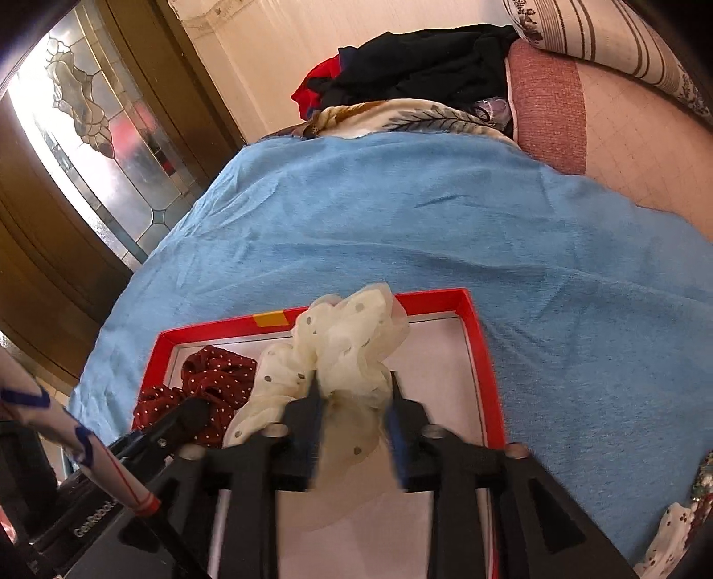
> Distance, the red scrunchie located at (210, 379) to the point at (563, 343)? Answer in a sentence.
I'd say 0.233 metres.
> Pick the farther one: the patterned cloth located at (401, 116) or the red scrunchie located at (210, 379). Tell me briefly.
Looks like the patterned cloth.
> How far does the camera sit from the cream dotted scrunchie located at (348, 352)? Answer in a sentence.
That's 0.105 metres.
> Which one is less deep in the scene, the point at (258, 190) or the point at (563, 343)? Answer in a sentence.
That's the point at (563, 343).
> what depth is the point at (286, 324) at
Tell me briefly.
Depth: 0.191 metres.
